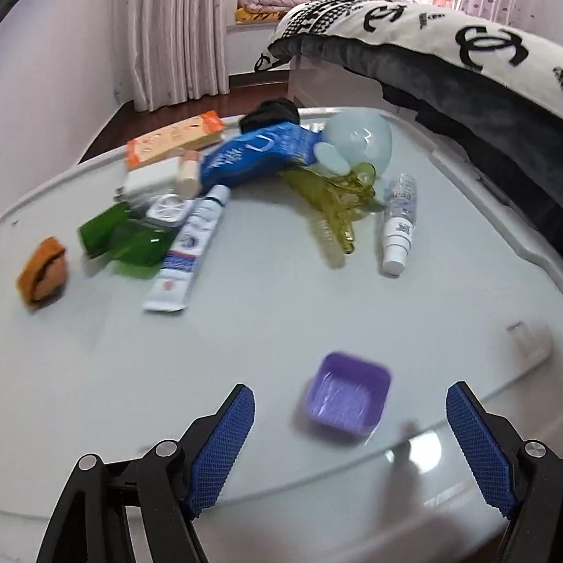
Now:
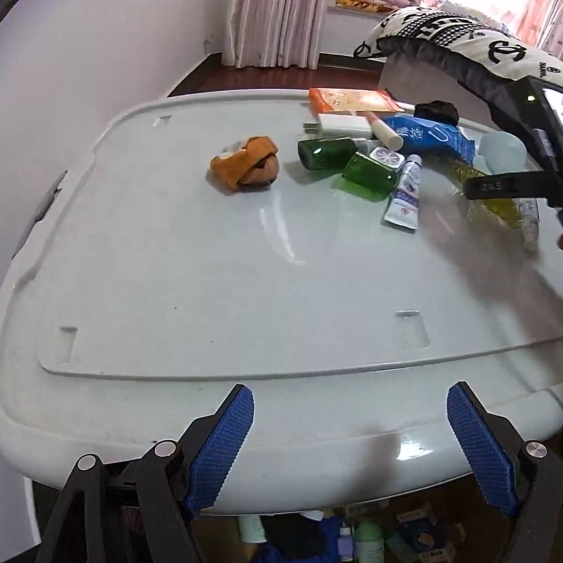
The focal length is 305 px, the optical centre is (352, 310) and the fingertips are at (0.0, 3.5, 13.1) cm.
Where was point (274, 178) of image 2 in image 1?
[64, 282]
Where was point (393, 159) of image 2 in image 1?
[178, 209]
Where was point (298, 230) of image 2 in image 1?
[69, 345]
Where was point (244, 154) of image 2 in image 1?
[27, 270]
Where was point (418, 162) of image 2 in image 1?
[219, 196]
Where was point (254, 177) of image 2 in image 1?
[41, 292]
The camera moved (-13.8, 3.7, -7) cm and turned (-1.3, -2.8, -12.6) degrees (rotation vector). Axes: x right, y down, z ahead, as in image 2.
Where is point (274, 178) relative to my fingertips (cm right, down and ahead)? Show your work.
Match in image 1: (64, 282)
Lens distortion: too large to triangulate
Depth by eye ≈ 22.2 cm
Right of the camera ≈ -6.2 cm
Down from the camera ≈ -10.6 cm
Offset = (right, down, depth) − fingertips = (-6.2, -10.6, 22.2) − (0.0, 3.5, 13.1) = (-6.2, -14.1, 9.1) cm
Would closing now pinch that exact spot? no
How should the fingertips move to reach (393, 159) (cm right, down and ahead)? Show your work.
Match in image 1: (178, 209)
Lens distortion: too large to triangulate
Depth by eye ≈ 25.6 cm
Right of the camera ≈ 3.8 cm
Down from the camera ≈ -14.0 cm
Offset = (right, down, depth) − fingertips = (3.8, -14.0, 25.6) − (0.0, 3.5, 13.1) = (3.8, -17.5, 12.5) cm
Would closing now pinch that exact spot? no
